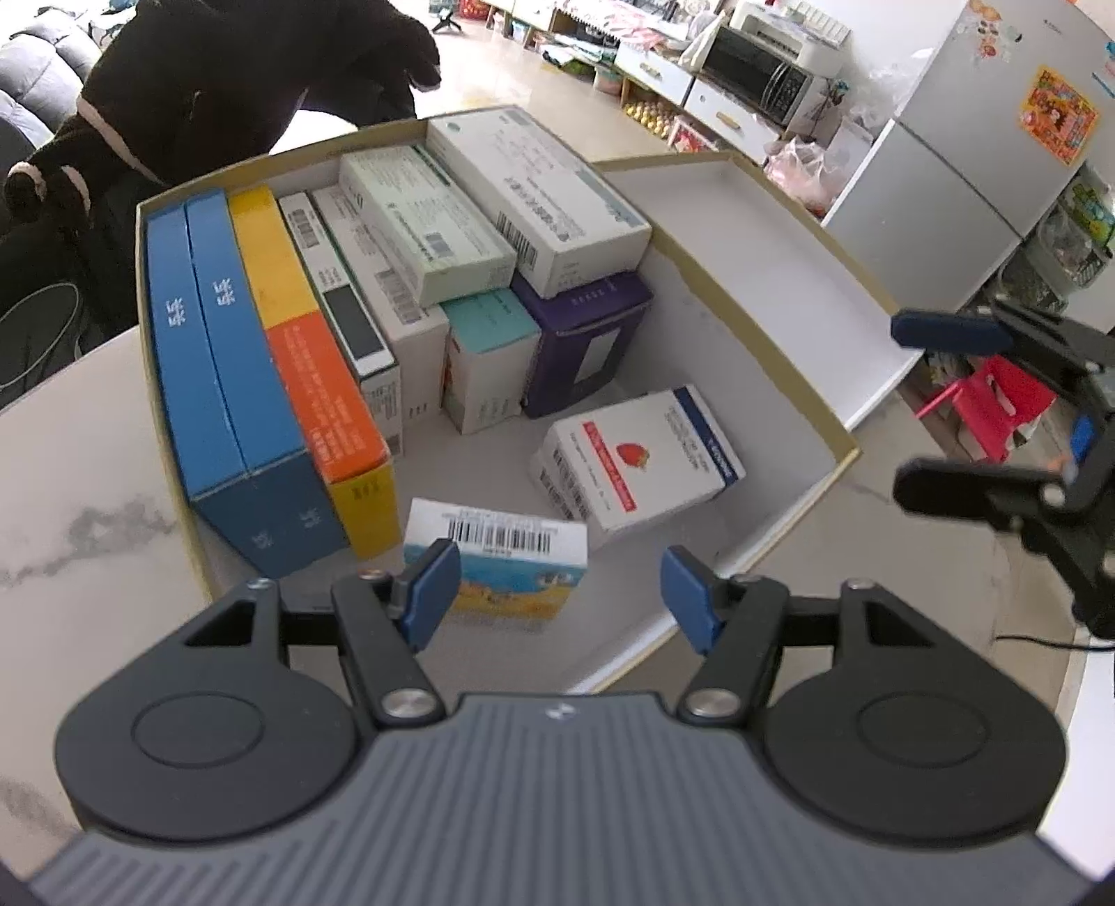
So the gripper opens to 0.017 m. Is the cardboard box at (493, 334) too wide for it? Yes.
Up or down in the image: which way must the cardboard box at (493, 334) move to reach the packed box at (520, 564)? Down.
